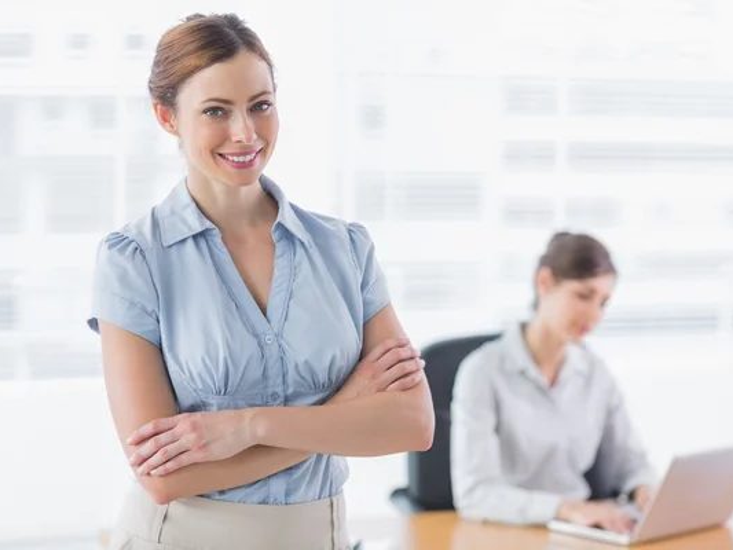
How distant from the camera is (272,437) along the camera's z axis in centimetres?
318

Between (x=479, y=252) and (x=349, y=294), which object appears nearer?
(x=349, y=294)

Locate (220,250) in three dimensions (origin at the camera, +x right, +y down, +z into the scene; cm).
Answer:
(-23, -4, 335)

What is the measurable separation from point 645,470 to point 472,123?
8.72ft

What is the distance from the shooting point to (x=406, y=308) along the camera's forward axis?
339 inches

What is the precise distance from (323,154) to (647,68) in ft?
5.46

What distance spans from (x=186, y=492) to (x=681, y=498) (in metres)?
2.24

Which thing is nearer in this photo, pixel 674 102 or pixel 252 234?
pixel 252 234

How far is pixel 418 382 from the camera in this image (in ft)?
11.7

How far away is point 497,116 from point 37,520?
2472 mm

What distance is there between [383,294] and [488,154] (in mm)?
5135

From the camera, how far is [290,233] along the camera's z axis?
343 cm

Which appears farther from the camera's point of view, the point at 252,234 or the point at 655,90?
the point at 655,90

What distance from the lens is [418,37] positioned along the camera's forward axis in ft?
27.7

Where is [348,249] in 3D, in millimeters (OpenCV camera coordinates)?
(-30, -42, 3527)

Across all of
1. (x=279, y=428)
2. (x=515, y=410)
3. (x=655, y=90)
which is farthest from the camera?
(x=655, y=90)

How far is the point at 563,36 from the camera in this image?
29.0 ft

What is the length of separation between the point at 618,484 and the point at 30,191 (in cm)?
251

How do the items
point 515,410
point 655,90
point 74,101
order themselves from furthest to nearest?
point 655,90 → point 74,101 → point 515,410

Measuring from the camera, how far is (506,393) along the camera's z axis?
20.3ft

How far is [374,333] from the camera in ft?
11.6

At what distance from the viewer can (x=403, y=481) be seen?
28.8ft

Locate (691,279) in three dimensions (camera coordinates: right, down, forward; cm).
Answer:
(143, 2, 935)
